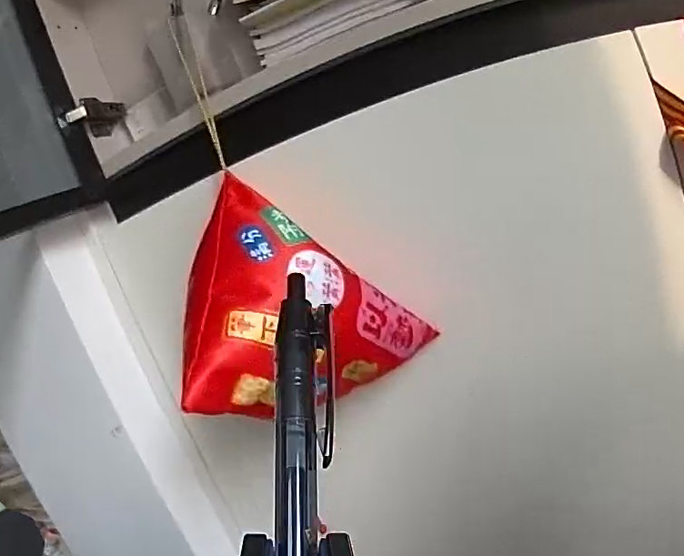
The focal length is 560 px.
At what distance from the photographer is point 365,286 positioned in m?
0.415

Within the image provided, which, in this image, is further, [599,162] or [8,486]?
[8,486]

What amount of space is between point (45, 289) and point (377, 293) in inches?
12.78

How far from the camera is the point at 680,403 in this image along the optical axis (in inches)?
16.02

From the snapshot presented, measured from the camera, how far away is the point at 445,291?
17.65 inches

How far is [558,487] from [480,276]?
0.680 feet

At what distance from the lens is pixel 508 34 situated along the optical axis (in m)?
0.400

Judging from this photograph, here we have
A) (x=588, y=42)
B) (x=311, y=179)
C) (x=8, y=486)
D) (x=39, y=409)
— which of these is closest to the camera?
(x=588, y=42)

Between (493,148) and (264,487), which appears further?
(264,487)

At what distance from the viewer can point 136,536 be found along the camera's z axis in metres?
0.563

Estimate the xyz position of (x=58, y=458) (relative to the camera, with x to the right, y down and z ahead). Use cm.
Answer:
(-33.0, 19.8, 56.7)

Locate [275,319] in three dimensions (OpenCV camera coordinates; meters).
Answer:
(-0.044, 0.027, 0.364)

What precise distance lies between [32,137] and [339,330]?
37.1 centimetres

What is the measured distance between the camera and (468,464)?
1.575 feet

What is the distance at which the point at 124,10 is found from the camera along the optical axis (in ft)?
1.839

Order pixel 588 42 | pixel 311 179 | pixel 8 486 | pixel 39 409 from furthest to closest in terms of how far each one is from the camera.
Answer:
pixel 8 486
pixel 39 409
pixel 311 179
pixel 588 42

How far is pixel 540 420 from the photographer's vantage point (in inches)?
17.73

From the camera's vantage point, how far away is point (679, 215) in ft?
1.233

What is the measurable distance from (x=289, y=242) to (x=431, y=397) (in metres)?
0.186

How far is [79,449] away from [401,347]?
378mm

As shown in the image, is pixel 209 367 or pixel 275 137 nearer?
pixel 209 367

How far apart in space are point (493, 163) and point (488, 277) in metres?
0.090

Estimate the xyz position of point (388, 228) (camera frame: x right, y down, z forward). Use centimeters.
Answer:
(3.7, -4.0, 44.9)
